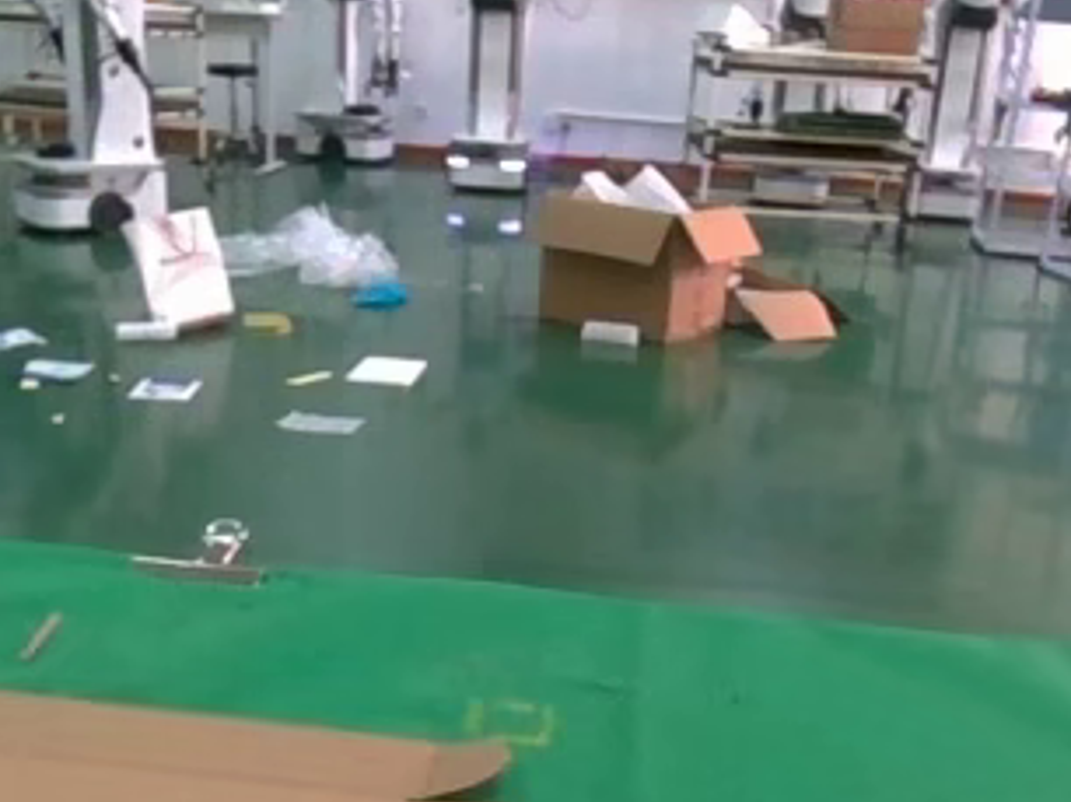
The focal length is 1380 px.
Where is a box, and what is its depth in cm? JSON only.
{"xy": [635, 267], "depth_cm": 400.6}
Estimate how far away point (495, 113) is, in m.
5.638
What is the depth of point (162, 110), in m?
5.640
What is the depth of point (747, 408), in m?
3.625
